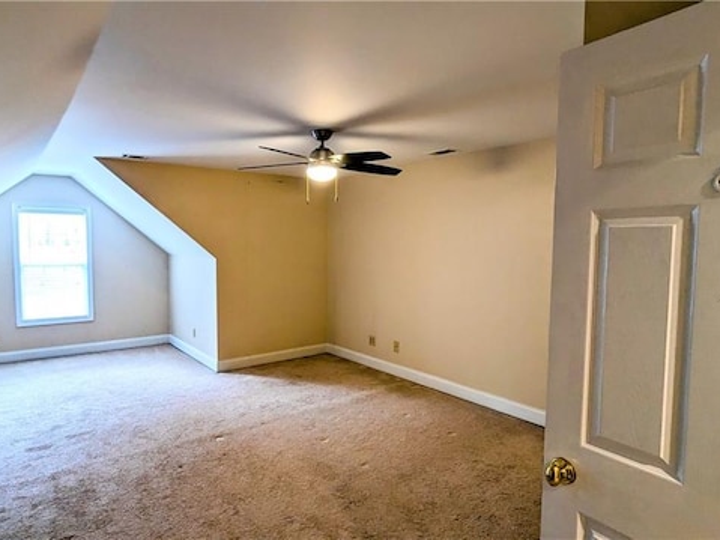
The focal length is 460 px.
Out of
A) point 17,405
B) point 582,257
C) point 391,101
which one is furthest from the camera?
point 17,405

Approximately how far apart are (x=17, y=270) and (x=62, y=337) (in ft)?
3.22

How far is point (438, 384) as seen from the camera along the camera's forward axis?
180 inches

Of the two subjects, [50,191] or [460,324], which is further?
[50,191]

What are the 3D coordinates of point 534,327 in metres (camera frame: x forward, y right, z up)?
(3.81, 1.39, -0.46)

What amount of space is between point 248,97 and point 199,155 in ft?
6.12

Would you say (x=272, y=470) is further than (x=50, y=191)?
No

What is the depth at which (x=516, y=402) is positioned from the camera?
395 centimetres

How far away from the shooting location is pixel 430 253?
458 cm

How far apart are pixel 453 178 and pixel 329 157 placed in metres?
1.70

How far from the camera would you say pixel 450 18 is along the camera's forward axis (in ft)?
5.50

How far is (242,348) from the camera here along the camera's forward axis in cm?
522

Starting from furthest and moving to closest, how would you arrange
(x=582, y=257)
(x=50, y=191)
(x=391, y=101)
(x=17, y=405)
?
(x=50, y=191) → (x=17, y=405) → (x=391, y=101) → (x=582, y=257)

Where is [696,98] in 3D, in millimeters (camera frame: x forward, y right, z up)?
(908, 625, 320)

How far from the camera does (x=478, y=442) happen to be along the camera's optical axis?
3.44 m

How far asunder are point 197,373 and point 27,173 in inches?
110

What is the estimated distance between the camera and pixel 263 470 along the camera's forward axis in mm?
2949

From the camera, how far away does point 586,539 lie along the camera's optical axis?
1.11 metres

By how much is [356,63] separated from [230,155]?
2.36 m

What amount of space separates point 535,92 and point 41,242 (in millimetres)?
5680

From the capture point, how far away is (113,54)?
6.23 ft

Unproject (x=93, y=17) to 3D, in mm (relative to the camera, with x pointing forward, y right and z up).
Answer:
(1551, -933, 885)

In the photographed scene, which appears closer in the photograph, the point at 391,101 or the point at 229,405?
the point at 391,101
